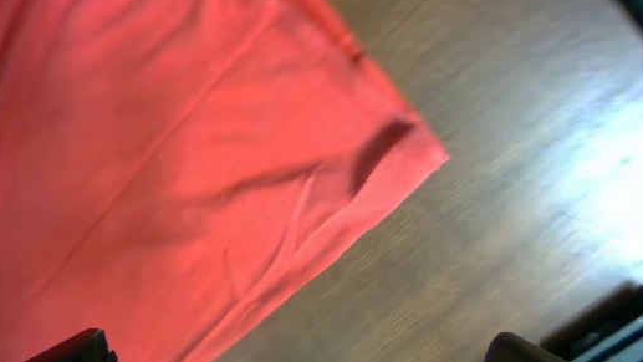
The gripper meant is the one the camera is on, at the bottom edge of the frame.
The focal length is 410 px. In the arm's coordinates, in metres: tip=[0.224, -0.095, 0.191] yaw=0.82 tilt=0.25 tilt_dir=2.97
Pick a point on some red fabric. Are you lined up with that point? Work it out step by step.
Red fabric: at (167, 141)
Where the gripper would land: (337, 193)
Offset right in the image: about -0.124 m
Offset up in the image: about 0.035 m
Image right, in the arm's axes = (cos(yaw), sin(yaw)) = (cos(0.82), sin(0.82)) = (0.682, 0.731)
Image up, in the arm's axes = (-sin(yaw), cos(yaw)) = (-0.731, 0.682)
Move = offset right * image right + offset up * image up = -0.124 * (0.682, 0.731) + 0.035 * (-0.731, 0.682) = (-0.110, -0.067) m
New position = tip + move = (0.224, -0.095) + (-0.110, -0.067) = (0.114, -0.162) m
Length of the move = sqrt((-0.110)^2 + (-0.067)^2) = 0.129 m
Lined up (within 0.02 m)? 0.129 >= 0.02, so no
